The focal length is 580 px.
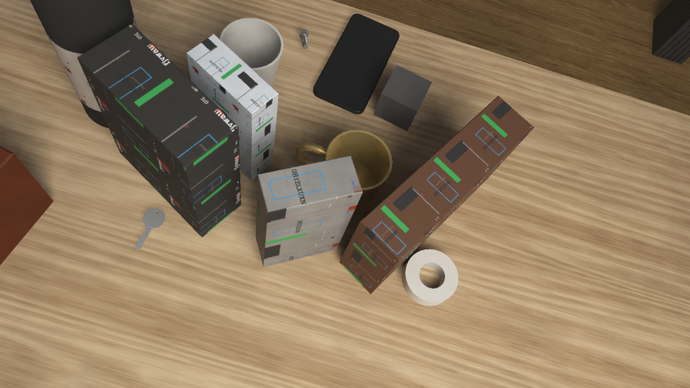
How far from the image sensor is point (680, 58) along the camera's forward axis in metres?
2.090

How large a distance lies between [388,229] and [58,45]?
37.8cm

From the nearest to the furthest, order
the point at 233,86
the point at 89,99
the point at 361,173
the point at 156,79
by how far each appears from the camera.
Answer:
1. the point at 156,79
2. the point at 233,86
3. the point at 89,99
4. the point at 361,173

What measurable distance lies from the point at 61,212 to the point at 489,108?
0.505 meters

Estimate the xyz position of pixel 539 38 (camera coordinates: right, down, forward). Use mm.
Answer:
(697, -559, 2064)

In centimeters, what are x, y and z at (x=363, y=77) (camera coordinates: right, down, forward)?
(2.5, -16.2, 79.8)

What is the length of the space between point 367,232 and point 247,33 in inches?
12.33

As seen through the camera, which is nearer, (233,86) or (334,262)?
(233,86)

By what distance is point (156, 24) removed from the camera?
2.592 feet

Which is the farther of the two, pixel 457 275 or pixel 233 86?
pixel 457 275

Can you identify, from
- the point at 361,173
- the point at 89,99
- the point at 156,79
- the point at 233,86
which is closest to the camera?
the point at 156,79

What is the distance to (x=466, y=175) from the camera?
0.603m

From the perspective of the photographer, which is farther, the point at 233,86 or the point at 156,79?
the point at 233,86

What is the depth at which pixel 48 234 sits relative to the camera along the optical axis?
658mm

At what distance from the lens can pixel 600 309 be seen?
2.382ft

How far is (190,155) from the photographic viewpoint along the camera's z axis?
51.0cm

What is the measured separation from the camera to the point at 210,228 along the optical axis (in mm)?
682

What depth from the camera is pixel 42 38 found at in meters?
0.754

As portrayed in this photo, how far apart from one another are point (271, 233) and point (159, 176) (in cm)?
14.8

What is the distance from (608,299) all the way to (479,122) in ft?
0.991

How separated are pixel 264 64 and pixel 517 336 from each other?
1.539 ft

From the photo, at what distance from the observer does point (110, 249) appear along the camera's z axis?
662 mm

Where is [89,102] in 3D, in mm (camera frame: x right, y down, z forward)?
(-297, -106, 671)
